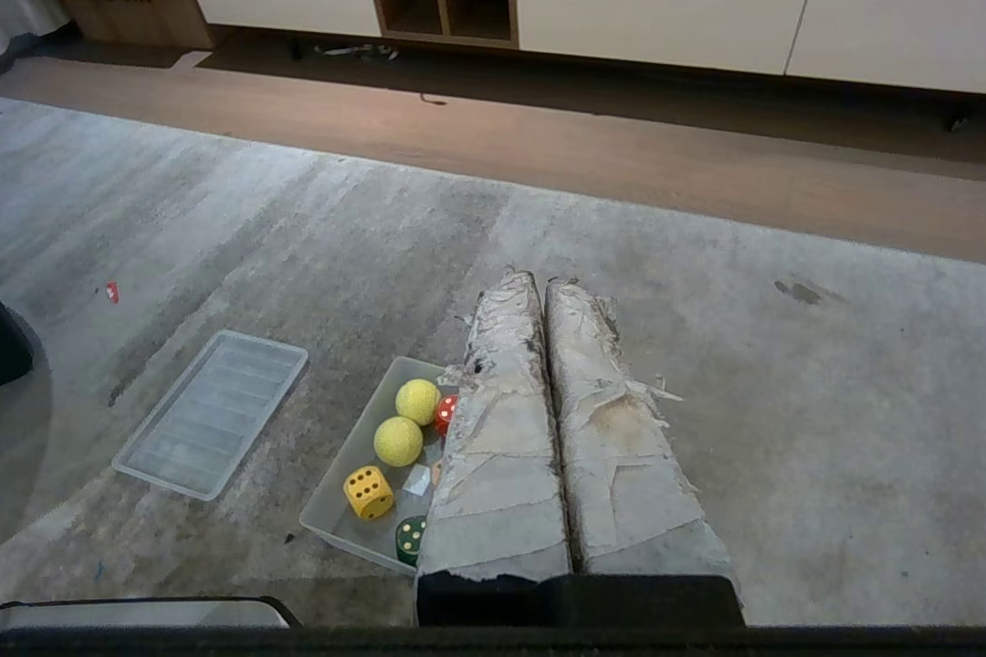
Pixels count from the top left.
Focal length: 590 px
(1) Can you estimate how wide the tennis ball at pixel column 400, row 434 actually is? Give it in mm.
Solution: 63
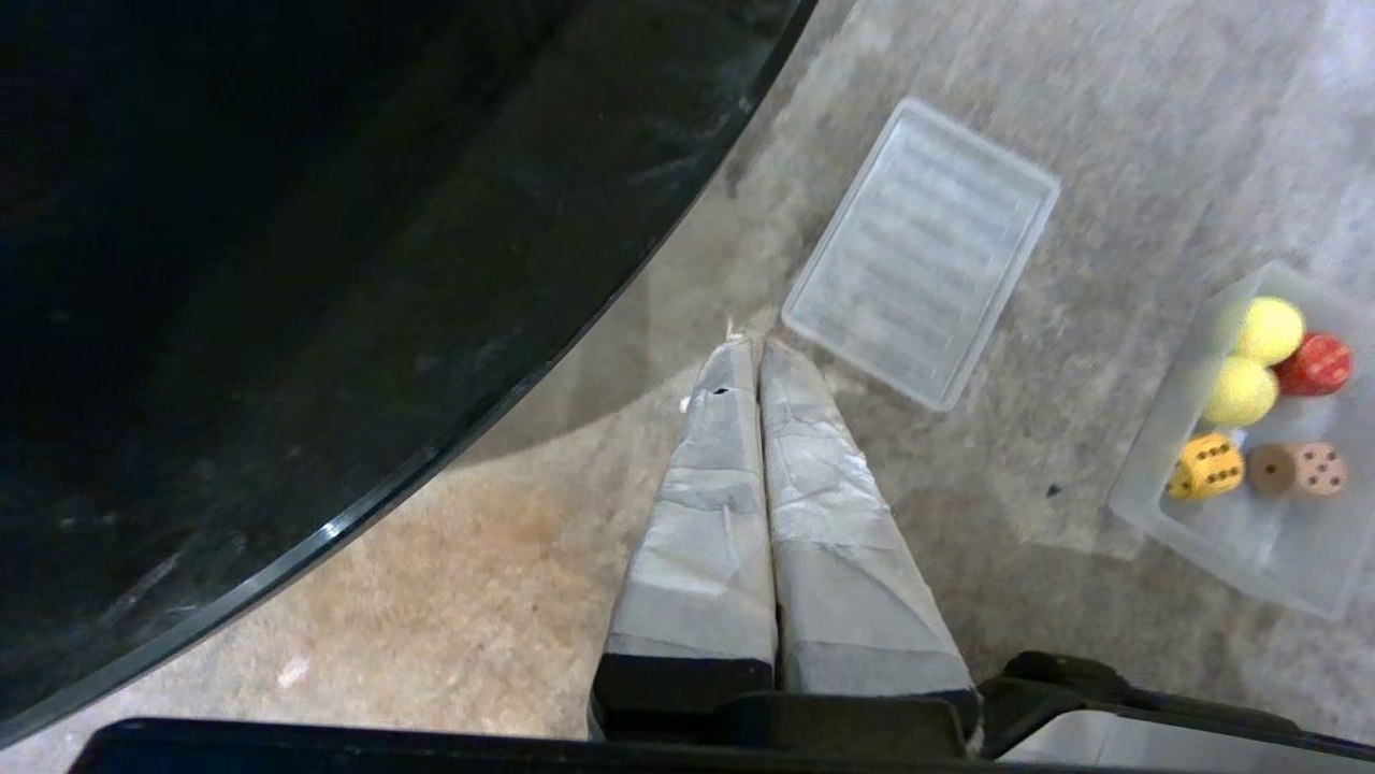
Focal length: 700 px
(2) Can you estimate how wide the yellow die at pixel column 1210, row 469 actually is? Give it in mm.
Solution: 58
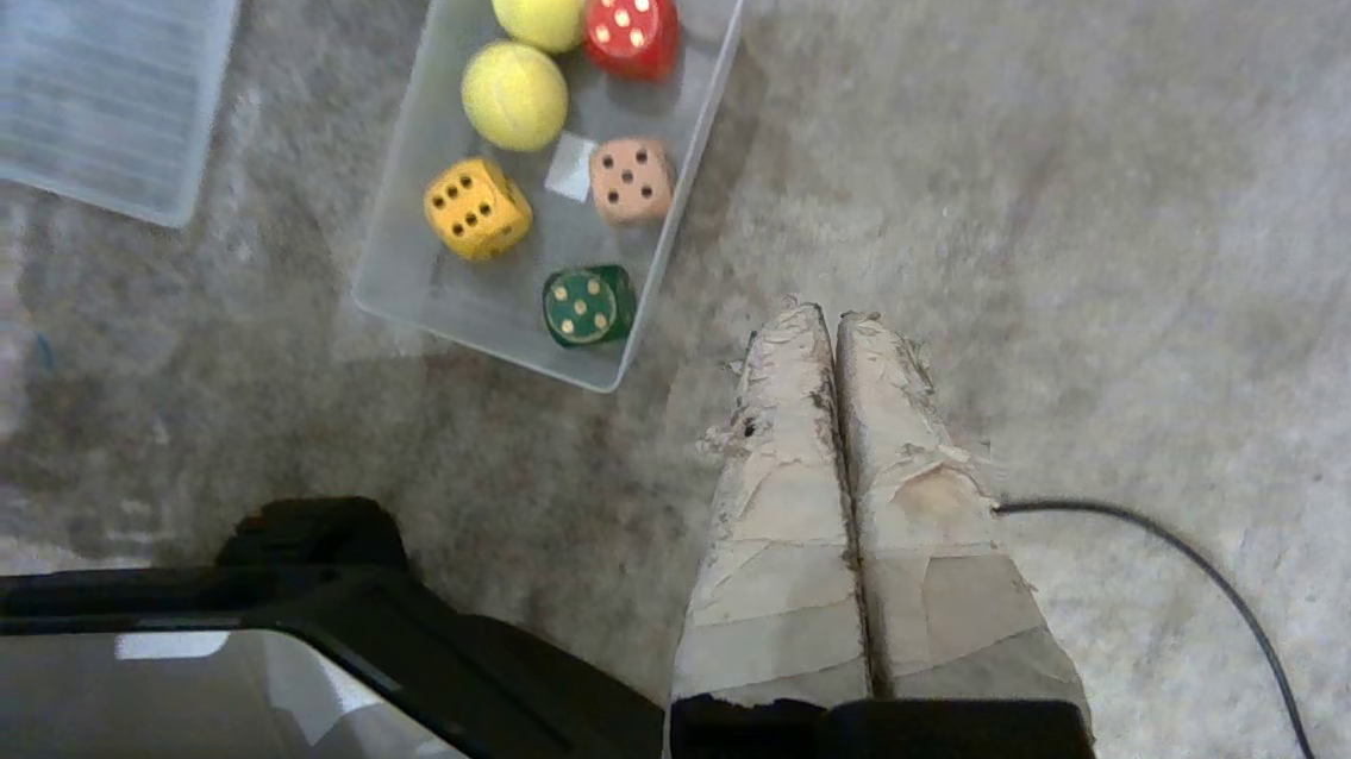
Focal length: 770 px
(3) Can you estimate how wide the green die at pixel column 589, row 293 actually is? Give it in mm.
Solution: 58
